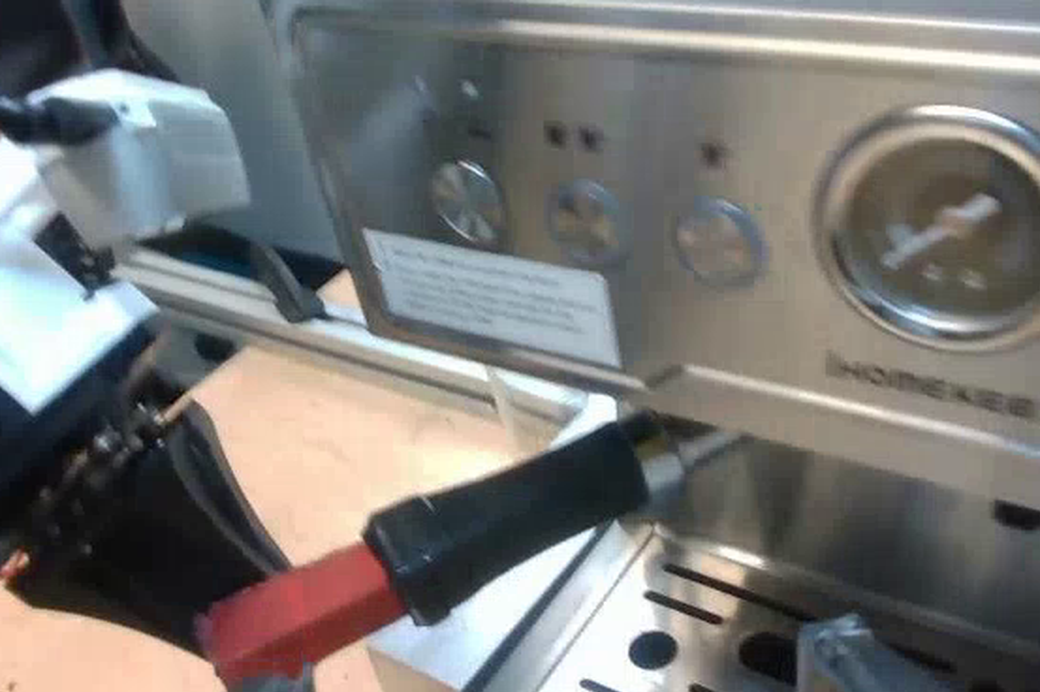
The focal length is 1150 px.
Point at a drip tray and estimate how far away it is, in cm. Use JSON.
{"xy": [702, 649], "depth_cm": 42.5}
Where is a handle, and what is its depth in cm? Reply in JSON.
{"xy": [514, 499], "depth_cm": 36.1}
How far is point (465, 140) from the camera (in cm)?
24.4
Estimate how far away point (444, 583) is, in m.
0.344
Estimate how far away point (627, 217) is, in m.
0.231
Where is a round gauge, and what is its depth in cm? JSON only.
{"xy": [946, 226], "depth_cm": 19.3}
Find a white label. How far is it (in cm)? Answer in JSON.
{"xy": [495, 292], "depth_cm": 26.8}
